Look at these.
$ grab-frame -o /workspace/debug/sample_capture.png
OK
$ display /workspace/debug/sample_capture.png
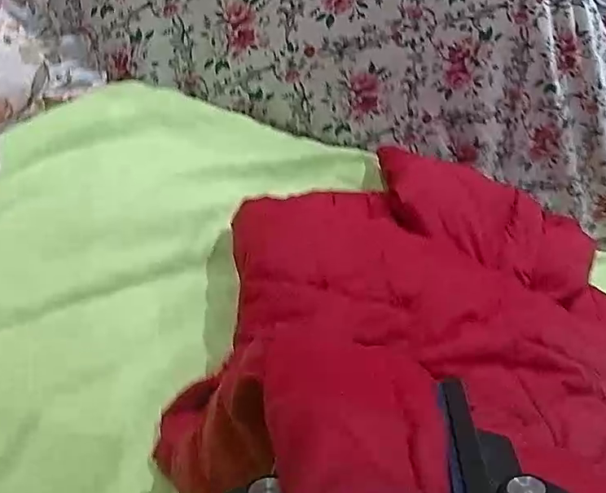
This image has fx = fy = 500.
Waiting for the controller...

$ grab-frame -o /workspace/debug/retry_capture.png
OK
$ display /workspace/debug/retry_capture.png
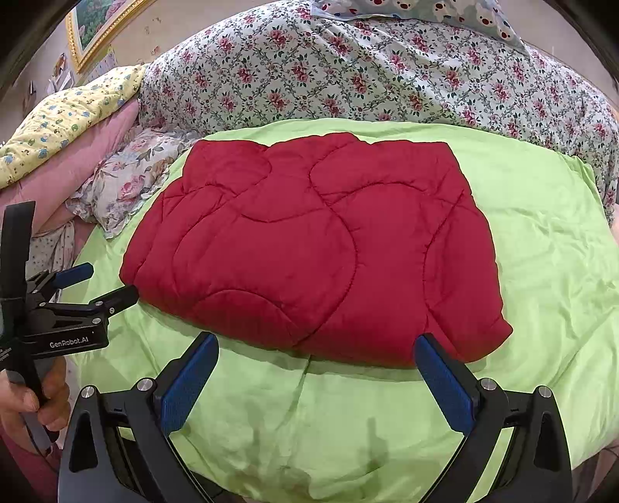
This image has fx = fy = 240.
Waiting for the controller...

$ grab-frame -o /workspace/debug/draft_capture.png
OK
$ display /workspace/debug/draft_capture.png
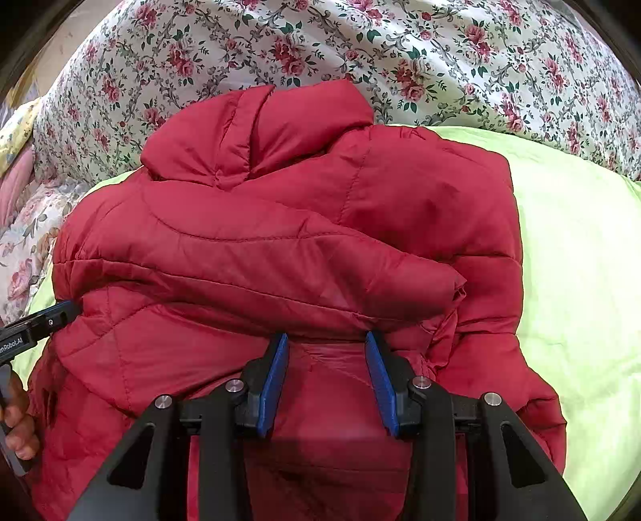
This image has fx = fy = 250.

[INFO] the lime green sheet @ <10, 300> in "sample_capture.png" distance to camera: 0.32 m
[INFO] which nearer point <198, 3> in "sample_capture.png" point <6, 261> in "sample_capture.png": Point <6, 261> in "sample_capture.png"
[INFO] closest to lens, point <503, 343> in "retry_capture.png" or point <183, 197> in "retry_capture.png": Point <503, 343> in "retry_capture.png"
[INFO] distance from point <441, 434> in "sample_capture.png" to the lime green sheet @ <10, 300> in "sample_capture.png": 0.33 m
